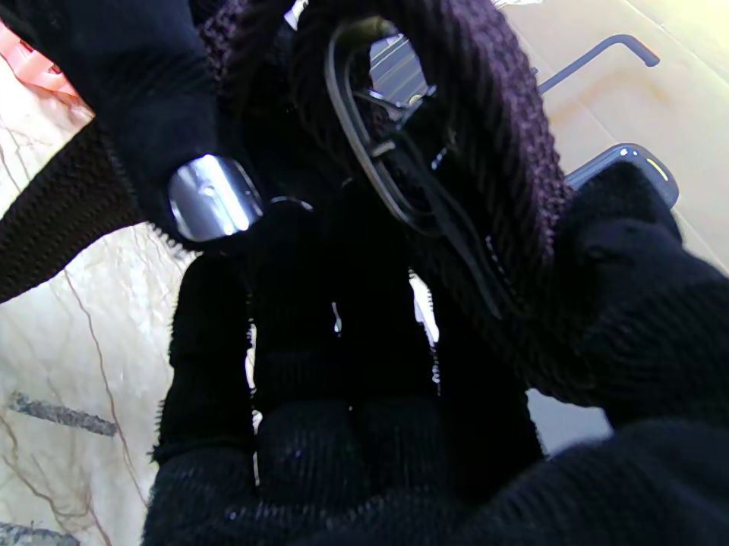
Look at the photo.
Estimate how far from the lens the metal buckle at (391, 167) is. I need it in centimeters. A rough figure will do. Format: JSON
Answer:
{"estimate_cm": 9}
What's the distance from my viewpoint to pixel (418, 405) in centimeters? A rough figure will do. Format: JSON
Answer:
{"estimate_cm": 10}
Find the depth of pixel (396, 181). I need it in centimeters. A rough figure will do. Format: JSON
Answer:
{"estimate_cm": 9}
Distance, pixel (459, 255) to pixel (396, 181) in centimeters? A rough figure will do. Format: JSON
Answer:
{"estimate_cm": 2}
